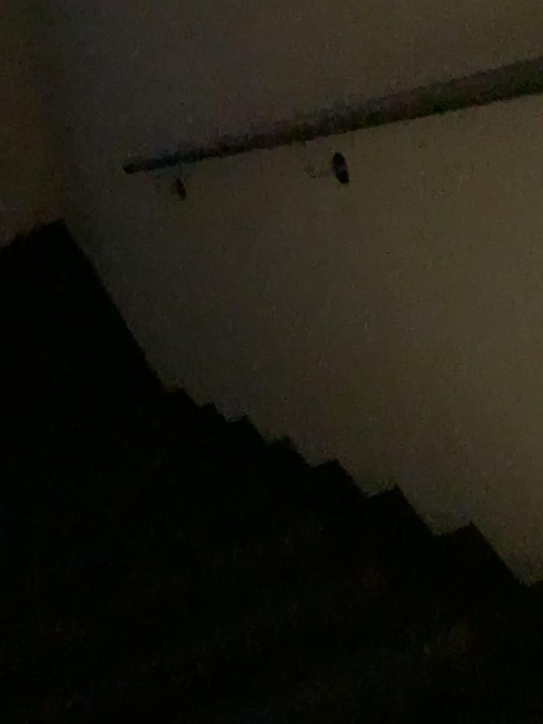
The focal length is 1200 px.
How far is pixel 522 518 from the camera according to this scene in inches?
76.6

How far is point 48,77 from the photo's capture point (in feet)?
14.6

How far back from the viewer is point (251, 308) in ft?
9.64

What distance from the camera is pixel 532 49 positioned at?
1531 mm

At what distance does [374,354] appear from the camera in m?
2.31

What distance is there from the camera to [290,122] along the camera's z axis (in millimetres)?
2307

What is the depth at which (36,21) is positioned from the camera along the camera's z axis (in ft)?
14.2

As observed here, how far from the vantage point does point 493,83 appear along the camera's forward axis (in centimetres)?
154

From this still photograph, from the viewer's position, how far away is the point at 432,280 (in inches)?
78.4

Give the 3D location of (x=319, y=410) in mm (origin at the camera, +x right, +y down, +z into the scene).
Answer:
(108, 111, 2721)
